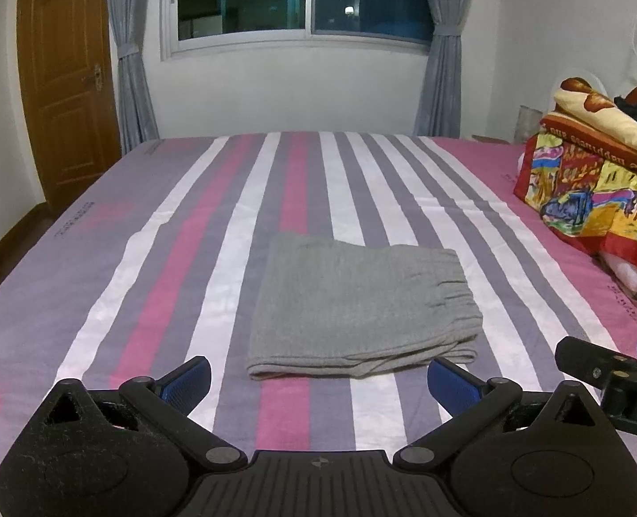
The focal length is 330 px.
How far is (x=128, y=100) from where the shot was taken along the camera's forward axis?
5.032ft

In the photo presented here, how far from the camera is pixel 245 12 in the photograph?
1538mm

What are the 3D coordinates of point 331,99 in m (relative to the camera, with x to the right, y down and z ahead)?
(0.077, -0.961, 1.818)

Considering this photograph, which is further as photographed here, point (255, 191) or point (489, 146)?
point (489, 146)

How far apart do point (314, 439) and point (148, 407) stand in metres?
0.27

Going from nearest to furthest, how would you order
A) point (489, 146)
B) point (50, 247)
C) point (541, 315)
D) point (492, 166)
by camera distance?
1. point (541, 315)
2. point (50, 247)
3. point (492, 166)
4. point (489, 146)

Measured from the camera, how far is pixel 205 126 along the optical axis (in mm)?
1837

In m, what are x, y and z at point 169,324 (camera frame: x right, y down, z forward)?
(-0.213, 0.091, 0.427)

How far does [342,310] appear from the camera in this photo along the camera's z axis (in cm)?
41.3

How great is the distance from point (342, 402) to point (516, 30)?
214.4cm

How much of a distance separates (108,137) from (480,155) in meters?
2.15

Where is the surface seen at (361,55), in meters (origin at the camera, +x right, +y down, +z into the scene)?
(0.253, -1.218, 1.679)

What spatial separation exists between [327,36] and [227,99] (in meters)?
0.71

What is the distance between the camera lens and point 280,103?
1.81 m

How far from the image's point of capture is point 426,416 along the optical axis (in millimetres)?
322

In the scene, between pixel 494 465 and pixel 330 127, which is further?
pixel 330 127

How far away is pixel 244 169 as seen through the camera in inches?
35.69

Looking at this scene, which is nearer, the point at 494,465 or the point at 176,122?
the point at 494,465

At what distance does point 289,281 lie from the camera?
44.3 cm

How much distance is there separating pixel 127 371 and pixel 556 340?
2.021 feet

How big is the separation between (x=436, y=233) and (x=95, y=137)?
7.243 ft

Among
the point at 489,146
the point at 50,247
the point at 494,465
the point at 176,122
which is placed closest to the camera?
the point at 494,465

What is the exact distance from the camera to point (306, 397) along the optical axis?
344 mm
